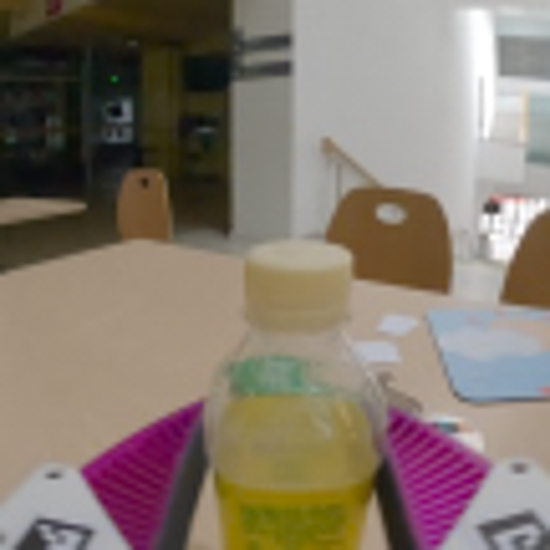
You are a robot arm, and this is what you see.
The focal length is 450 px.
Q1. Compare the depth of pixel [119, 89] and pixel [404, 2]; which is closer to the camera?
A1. Pixel [404, 2].

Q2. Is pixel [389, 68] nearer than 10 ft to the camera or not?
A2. Nope.

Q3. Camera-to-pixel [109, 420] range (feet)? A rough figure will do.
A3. 1 ft.

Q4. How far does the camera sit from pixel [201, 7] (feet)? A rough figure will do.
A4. 20 ft.

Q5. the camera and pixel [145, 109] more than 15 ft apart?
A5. Yep.

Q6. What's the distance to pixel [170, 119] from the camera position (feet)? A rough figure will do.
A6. 27 ft.

